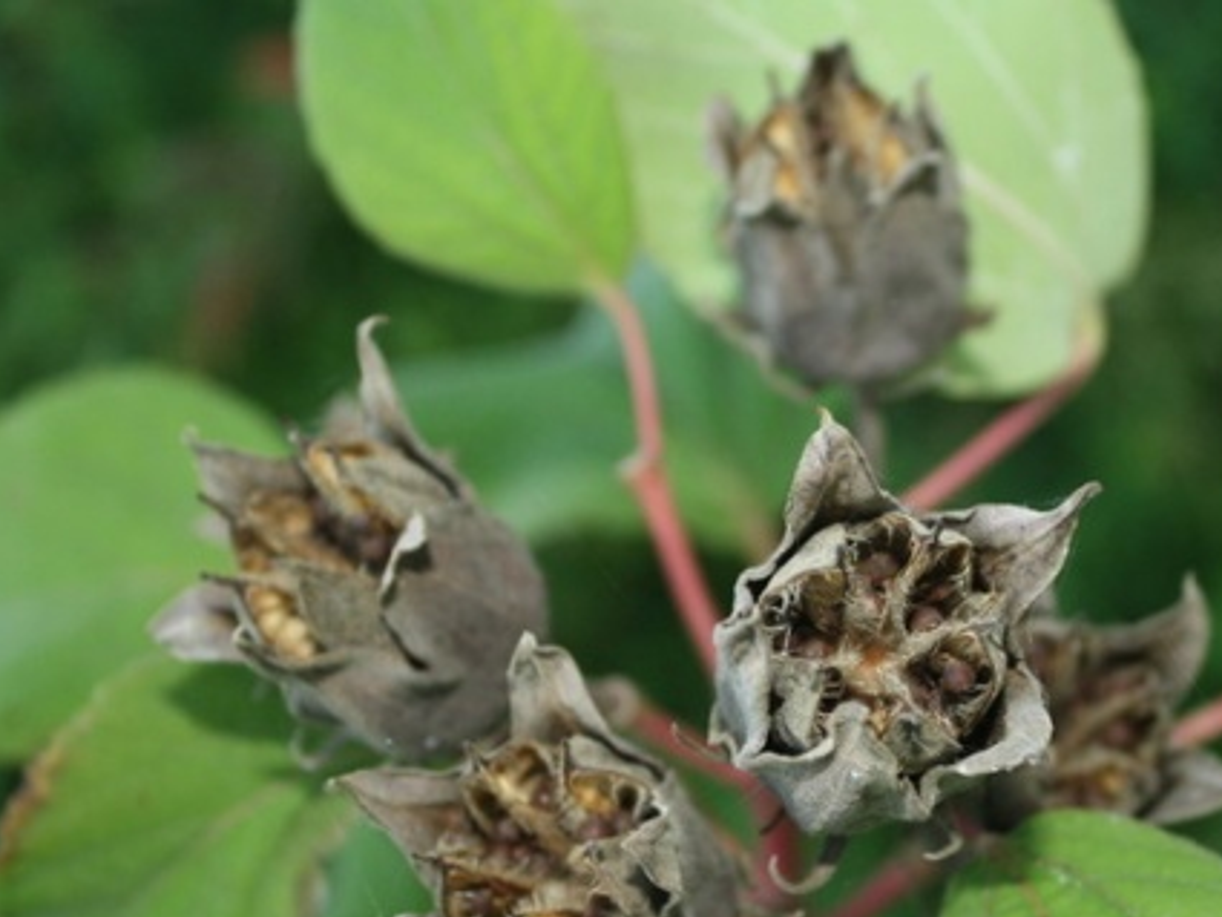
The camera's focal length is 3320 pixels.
Roughly how far is the dried seed pod at (366,579) from the plant stem at (657,478) in the actual scene? Write numbers in words.
=> Forty-three millimetres.
Measured from the camera, is the dried seed pod at (366,579) farther than the plant stem at (657,478)? (yes/no)
=> No.
How far apart, point to point, are pixel (749,139) and pixel (864,602)? Write numbers in words.
=> Fifty-two millimetres.
Let me check the distance from pixel (56,561) to pixel (585,510). Write numbers in words.
=> Fifty millimetres.
